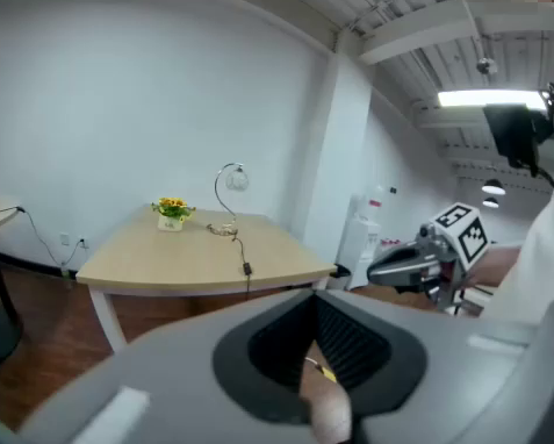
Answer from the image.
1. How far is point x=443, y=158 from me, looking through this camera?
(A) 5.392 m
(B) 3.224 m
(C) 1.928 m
B
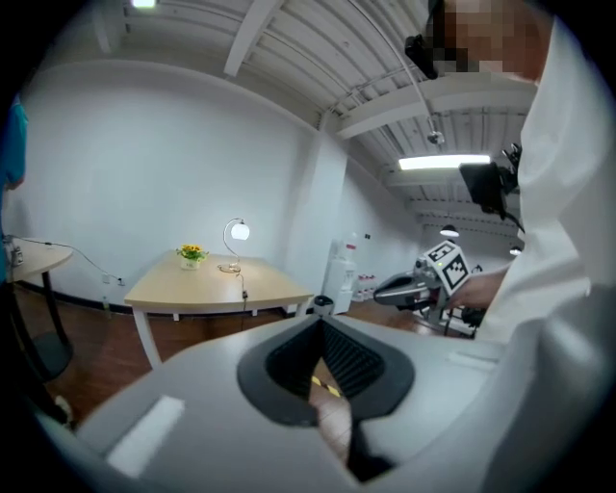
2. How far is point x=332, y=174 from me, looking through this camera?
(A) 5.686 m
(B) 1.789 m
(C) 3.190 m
B
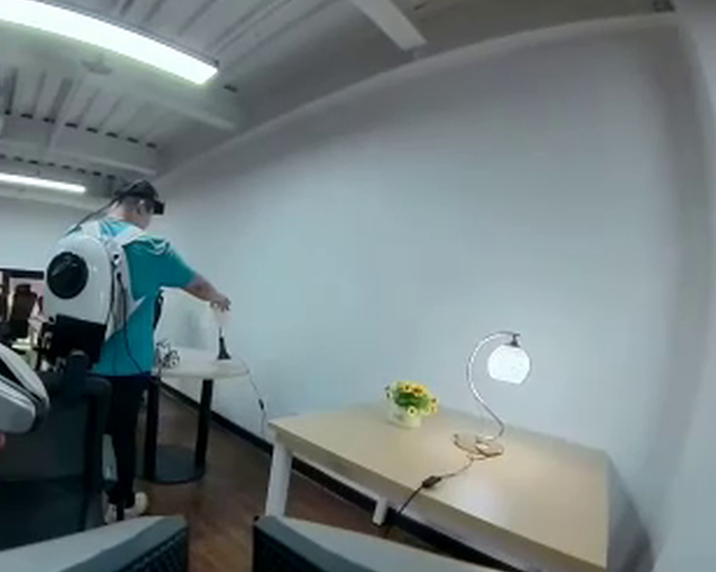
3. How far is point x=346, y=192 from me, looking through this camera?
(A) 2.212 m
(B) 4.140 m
A
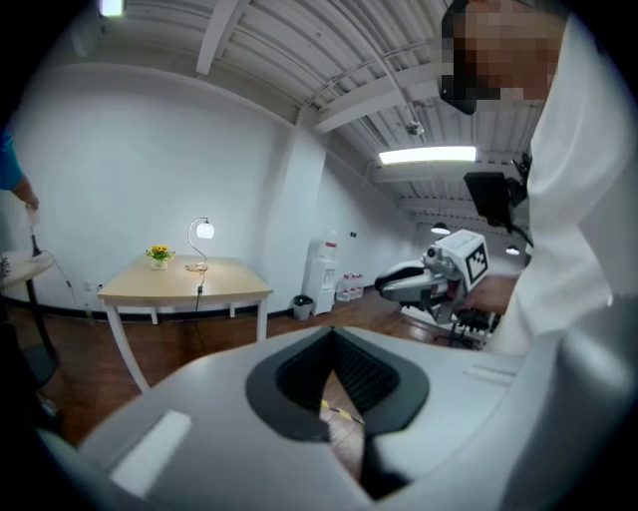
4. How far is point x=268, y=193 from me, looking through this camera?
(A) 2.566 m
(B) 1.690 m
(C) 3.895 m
B
